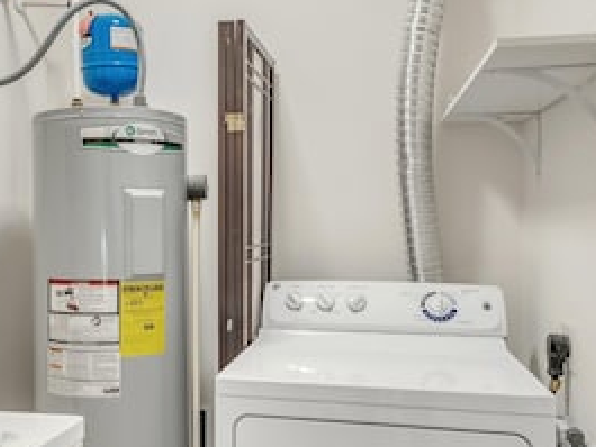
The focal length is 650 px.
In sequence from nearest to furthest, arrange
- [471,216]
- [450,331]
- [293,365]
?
[293,365] → [450,331] → [471,216]

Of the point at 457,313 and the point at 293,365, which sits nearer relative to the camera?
the point at 293,365

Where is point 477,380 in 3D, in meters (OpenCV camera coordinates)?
(0.42, 0.37, 1.58)

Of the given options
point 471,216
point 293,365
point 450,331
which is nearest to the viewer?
point 293,365

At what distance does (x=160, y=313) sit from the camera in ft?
5.94

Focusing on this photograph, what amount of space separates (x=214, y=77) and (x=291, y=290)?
91cm

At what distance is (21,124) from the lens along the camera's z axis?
7.40 feet

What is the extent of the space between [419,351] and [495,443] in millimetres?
505

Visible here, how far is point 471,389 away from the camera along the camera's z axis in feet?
4.86

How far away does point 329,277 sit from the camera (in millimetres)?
2431

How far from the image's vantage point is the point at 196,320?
8.04ft

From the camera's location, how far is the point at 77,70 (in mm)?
2340

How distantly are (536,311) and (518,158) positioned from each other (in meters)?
0.56

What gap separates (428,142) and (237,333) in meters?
0.90

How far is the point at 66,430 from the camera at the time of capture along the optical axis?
1.03 metres

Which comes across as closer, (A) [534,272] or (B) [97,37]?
(B) [97,37]

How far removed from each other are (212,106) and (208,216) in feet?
1.42

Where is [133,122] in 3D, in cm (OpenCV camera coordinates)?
(-46, -28, 176)

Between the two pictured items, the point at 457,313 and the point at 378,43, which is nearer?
the point at 457,313

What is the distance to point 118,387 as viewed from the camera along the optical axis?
1.74m

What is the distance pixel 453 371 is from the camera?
169 centimetres

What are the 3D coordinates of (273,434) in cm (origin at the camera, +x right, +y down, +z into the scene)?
(-6, 49, 151)

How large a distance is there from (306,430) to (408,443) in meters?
0.23
